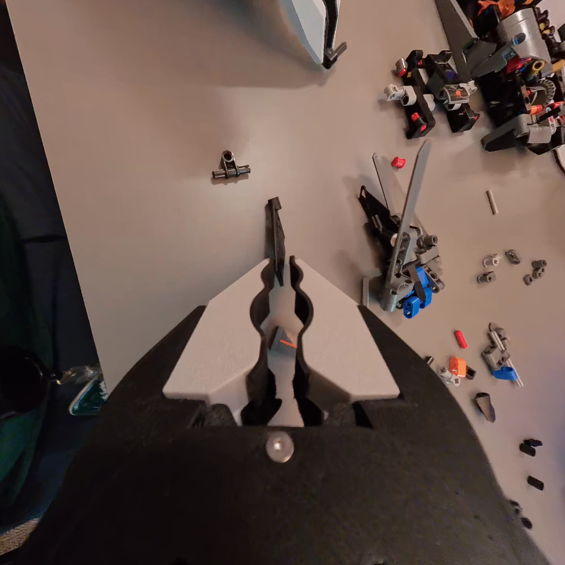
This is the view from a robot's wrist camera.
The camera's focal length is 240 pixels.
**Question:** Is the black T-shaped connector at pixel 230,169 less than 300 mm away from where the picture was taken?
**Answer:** Yes.

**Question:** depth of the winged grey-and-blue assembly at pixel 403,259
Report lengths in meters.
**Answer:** 0.147 m from the camera.

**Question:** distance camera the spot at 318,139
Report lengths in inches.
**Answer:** 6.9 in from the camera.

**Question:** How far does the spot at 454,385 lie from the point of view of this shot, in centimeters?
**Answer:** About 18.4 cm.

